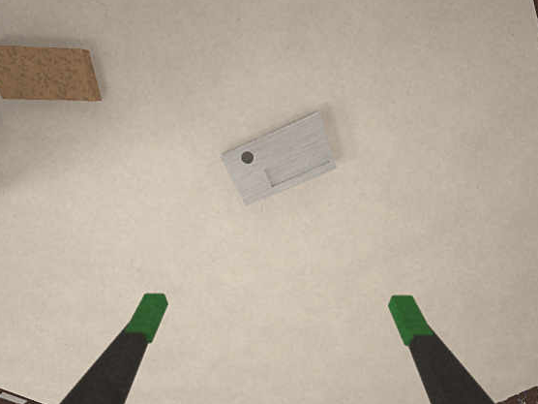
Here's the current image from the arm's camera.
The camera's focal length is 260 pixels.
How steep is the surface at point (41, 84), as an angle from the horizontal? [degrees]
Approx. 0°.

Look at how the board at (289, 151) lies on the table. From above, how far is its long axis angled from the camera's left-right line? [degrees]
Approx. 23°.

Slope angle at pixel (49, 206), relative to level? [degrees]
Approx. 0°.

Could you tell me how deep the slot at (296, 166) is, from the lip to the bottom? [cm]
Approx. 0.4 centimetres.

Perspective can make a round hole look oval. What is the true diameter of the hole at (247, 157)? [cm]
Approx. 1.4 centimetres.

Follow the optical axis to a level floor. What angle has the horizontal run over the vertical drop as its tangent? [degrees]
Approx. 24°.

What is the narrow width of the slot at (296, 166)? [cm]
Approx. 2.3 centimetres.

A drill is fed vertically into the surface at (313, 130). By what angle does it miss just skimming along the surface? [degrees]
Approx. 90°.

